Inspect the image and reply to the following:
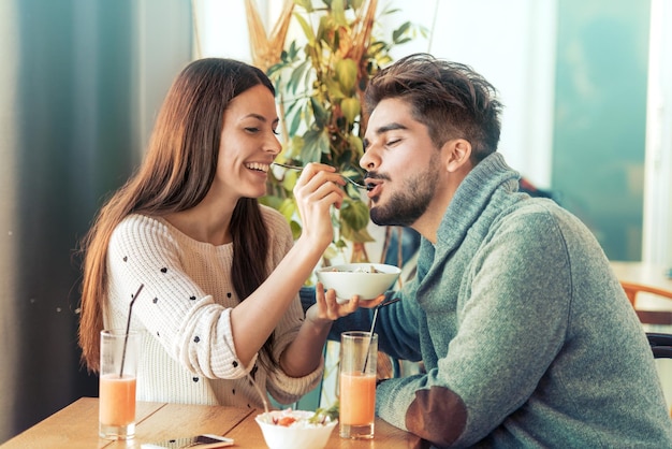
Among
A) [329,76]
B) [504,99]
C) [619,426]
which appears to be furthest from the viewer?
[504,99]

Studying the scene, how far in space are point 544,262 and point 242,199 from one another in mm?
925

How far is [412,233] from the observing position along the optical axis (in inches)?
151

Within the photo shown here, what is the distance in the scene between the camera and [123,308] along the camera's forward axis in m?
1.93

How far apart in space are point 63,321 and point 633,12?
4.01 metres

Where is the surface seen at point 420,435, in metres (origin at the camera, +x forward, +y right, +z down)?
(1.55, 0.15, 0.37)

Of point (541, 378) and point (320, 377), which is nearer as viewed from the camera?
point (541, 378)

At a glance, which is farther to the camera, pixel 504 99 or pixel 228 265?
pixel 504 99

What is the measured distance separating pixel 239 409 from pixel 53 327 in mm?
1110

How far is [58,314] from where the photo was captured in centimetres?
264

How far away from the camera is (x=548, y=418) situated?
159 cm

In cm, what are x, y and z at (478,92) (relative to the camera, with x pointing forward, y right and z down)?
(206, 33, -31)

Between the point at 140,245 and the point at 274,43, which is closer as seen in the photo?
the point at 140,245

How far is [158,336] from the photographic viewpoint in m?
1.79

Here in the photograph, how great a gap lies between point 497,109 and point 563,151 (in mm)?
3399

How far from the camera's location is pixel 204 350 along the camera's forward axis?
1.71 metres

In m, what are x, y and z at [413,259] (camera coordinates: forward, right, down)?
(3.91, 0.35, 0.16)

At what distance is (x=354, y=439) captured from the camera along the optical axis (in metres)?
1.52

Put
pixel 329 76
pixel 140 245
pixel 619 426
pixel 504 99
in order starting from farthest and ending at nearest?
pixel 504 99, pixel 329 76, pixel 140 245, pixel 619 426

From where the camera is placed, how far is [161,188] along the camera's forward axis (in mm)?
2051

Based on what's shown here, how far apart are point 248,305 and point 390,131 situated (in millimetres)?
553

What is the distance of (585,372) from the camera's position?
62.4 inches

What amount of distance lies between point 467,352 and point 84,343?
941 millimetres
